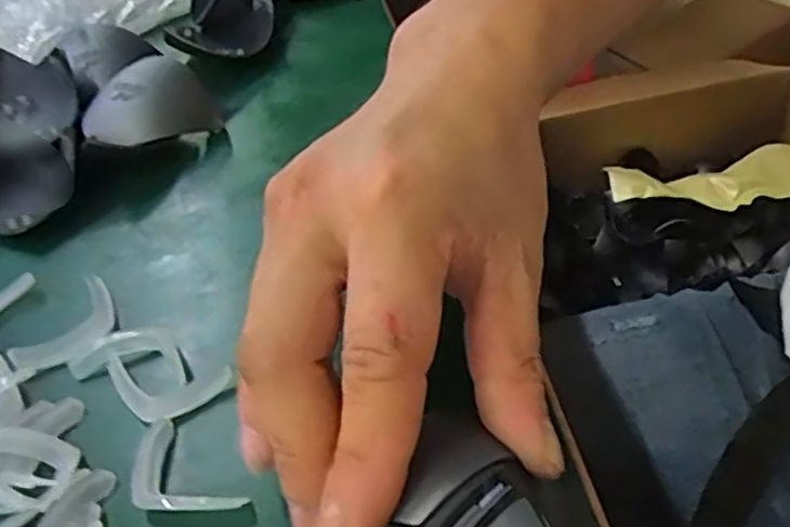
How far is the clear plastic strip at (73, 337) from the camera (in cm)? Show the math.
Endpoints: (17, 369), (107, 286)
Real size ≈ 4.7 cm
Apparent size = √((107 - 17)² + (369 - 286)²) = 122 px
Focal length ≈ 730 px
Distance = focal length · real size / apparent size = 730 · 4.7 / 122 = 28.1 cm
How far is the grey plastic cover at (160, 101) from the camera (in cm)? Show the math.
Endpoints: (81, 123), (214, 99)
Real size ≈ 6.6 cm
Apparent size = √((214 - 81)² + (123 - 99)²) = 135 px
Distance = focal length · real size / apparent size = 730 · 6.6 / 135 = 35.7 cm
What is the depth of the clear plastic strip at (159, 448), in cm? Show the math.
Endpoints: (131, 499), (249, 499)
Real size ≈ 3.8 cm
Apparent size = 249 - 131 = 118 px
Distance = focal length · real size / apparent size = 730 · 3.8 / 118 = 23.5 cm
